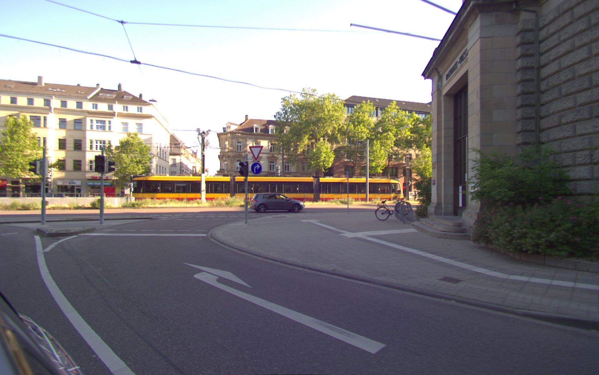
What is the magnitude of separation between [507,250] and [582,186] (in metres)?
2.41

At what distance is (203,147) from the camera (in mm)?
31816

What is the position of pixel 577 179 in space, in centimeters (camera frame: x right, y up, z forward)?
(684, 16, 754)

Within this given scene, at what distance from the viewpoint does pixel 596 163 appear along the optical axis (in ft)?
23.3

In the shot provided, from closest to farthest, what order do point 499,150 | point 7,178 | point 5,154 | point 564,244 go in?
point 564,244
point 499,150
point 5,154
point 7,178

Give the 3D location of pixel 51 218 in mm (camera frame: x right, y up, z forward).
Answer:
(-14615, -1847, 18687)

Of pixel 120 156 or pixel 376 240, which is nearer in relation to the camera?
pixel 376 240

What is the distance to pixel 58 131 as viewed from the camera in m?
52.2

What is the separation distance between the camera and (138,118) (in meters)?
55.6

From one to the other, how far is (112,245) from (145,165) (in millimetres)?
46262

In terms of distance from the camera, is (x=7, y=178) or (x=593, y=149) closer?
(x=593, y=149)

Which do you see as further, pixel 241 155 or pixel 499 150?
pixel 241 155

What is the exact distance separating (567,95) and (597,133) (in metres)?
1.32

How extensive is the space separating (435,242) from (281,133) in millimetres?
59132

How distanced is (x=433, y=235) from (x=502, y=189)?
3.16 m

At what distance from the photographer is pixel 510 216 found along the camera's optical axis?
7144mm

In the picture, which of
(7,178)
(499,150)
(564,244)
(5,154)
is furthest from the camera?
(7,178)

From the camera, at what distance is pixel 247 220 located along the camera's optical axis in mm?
18105

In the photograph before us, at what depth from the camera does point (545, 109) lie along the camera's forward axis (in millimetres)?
8383

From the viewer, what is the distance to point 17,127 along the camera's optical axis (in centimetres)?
4567

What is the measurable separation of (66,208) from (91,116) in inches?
1463

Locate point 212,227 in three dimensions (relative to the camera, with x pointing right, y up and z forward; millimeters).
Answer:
(-3856, -1863, 14634)

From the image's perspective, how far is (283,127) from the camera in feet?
192
